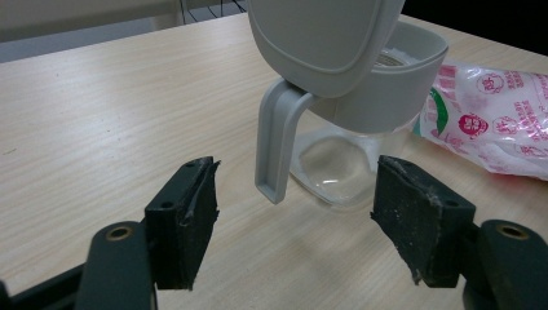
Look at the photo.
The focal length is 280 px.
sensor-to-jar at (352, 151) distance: 0.234 metres
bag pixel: (496, 122)
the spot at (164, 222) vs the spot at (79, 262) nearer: the spot at (164, 222)
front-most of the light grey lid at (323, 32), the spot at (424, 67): the light grey lid at (323, 32)
